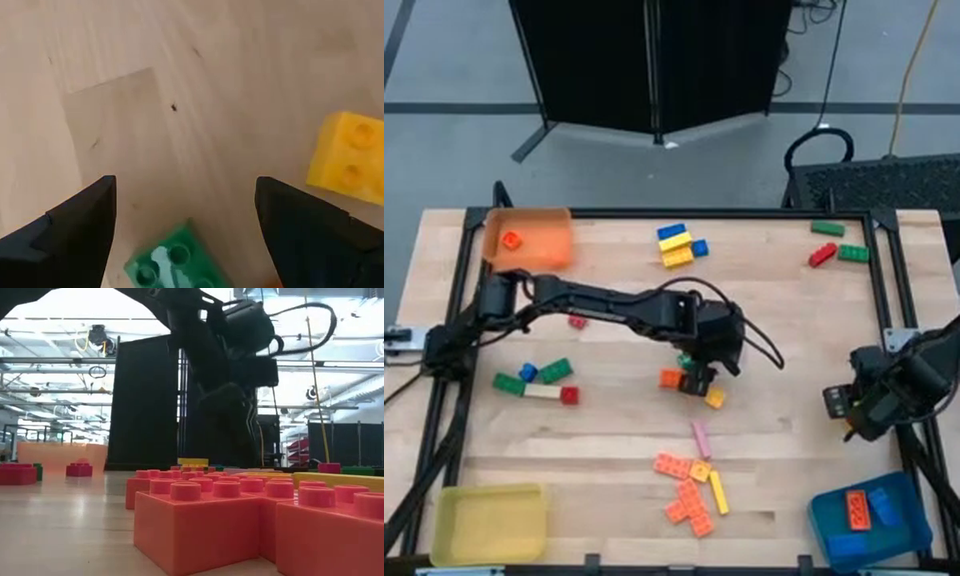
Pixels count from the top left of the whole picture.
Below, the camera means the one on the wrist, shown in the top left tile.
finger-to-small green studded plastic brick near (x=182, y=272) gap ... 3.6 cm
